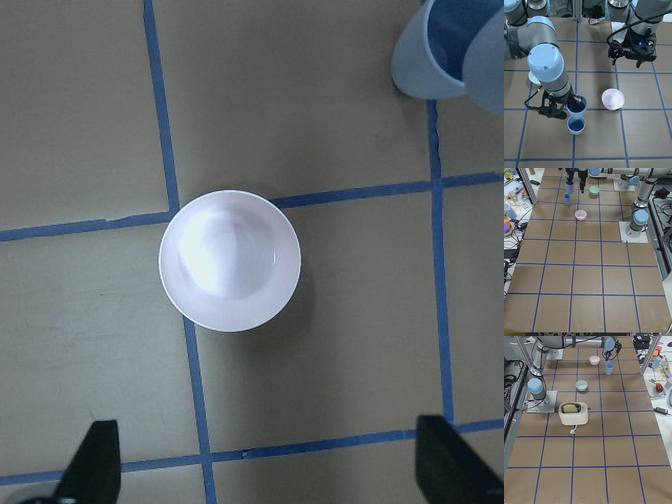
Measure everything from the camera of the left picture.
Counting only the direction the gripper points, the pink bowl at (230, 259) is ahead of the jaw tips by 0.294 m.
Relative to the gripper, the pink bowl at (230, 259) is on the left.
